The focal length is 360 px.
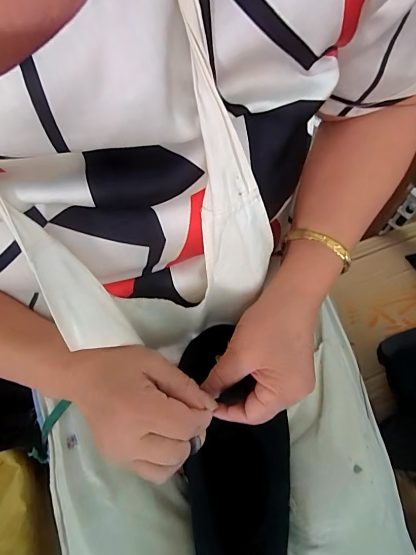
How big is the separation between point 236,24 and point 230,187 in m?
0.069

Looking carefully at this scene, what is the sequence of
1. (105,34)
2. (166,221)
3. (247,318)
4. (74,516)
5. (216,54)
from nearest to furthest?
(105,34) < (216,54) < (166,221) < (247,318) < (74,516)

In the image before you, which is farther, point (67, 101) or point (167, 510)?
point (167, 510)

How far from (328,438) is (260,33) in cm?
31.1

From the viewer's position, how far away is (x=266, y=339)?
0.266 meters

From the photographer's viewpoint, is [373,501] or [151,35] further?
[373,501]

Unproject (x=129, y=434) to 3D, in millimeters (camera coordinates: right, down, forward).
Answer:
(-54, 108, 235)

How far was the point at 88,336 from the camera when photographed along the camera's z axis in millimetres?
238

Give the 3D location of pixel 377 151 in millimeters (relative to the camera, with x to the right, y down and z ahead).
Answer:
(131, -95, 285)

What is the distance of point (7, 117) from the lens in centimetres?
14.1

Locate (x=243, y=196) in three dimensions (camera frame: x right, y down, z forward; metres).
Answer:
(0.020, -0.044, 0.203)

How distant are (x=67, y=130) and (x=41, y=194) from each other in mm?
44

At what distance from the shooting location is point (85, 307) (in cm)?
22.9

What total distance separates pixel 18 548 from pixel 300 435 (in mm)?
425

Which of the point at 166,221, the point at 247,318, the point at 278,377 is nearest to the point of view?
the point at 166,221

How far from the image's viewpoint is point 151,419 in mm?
233

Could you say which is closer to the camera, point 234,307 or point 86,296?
point 86,296

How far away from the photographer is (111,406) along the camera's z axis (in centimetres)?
24.2

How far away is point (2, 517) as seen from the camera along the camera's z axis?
1.531 ft

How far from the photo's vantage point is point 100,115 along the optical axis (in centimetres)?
14.7

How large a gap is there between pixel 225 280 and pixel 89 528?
25.4 centimetres

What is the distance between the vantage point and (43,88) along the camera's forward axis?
0.135 m

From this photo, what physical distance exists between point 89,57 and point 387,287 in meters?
0.568
